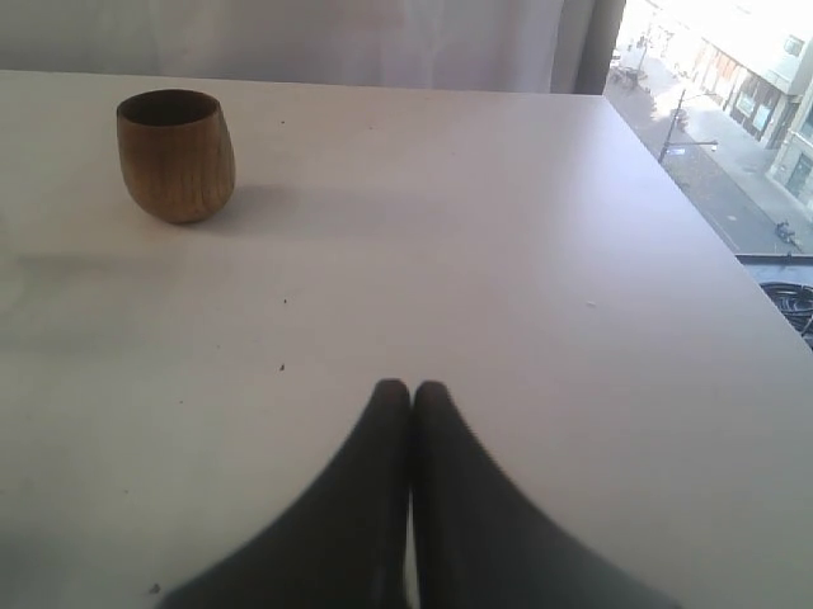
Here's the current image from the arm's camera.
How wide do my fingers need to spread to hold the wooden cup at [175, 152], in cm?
7.4 centimetres
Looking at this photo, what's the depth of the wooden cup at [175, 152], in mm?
415 millimetres
